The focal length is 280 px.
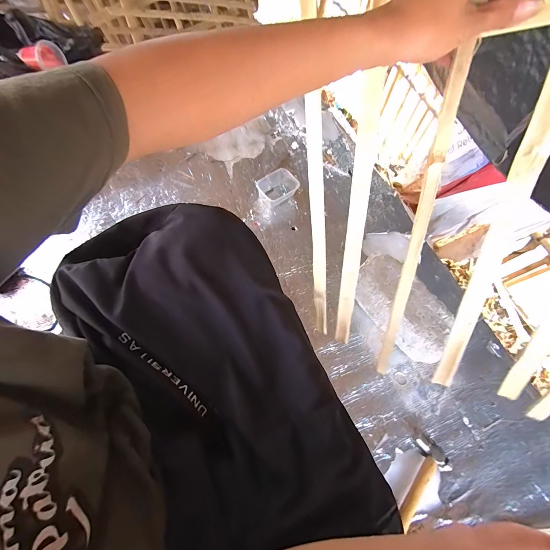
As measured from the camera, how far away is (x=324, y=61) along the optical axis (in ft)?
0.804

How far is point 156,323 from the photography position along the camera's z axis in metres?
0.422

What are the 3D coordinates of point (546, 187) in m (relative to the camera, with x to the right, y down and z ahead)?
(0.771, -0.248, 0.795)

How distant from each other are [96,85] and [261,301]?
32.7 centimetres

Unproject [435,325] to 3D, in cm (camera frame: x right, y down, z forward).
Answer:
(32.2, 10.2, 56.3)

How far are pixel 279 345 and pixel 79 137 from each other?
351mm

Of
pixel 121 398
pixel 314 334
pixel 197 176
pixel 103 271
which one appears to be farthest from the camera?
pixel 197 176

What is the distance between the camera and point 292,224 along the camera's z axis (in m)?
0.764

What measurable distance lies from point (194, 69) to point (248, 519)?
1.541 feet

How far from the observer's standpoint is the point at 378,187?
0.850 metres

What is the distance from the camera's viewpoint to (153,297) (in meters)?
0.424

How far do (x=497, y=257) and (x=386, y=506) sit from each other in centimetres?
127.7

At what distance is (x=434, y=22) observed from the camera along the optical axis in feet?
0.789

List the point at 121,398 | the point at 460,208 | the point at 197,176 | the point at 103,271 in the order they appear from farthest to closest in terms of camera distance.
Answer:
the point at 460,208
the point at 197,176
the point at 103,271
the point at 121,398

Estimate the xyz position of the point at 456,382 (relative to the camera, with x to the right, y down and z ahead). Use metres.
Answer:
(0.399, 0.236, 0.616)

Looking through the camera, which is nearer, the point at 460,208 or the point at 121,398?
the point at 121,398

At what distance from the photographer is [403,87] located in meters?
1.446

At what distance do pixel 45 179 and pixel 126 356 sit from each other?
0.292 metres

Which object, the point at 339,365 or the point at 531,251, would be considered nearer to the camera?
the point at 339,365

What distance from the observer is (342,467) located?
0.372 m

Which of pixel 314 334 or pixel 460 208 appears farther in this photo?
pixel 460 208

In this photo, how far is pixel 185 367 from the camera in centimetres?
43.0

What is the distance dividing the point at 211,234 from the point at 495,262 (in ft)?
4.409
